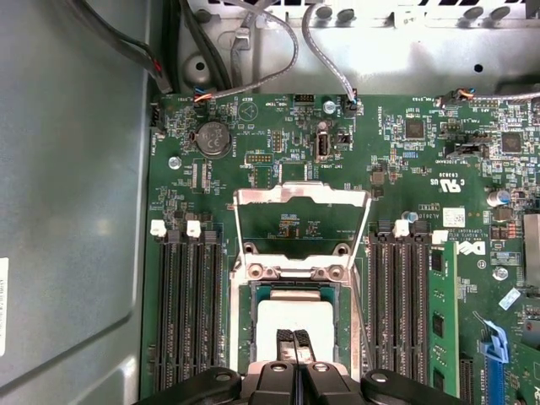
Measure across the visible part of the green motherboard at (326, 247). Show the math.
Real size ~ 22.5 cm
Endpoints: (146, 244), (525, 251)
Size in pixels = sqrt((525 - 146)**2 + (251 - 244)**2) = 379 px
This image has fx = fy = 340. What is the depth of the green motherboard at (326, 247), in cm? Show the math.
Distance = focal length * real size / size in pixels = 340 * 22.5 / 379 = 20.2 cm
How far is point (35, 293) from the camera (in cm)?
11.4
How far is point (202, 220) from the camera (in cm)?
20.1
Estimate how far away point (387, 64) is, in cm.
22.1
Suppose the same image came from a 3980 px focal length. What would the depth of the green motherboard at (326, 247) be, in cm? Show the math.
Distance = focal length * real size / size in pixels = 3980 * 22.5 / 379 = 236.3 cm
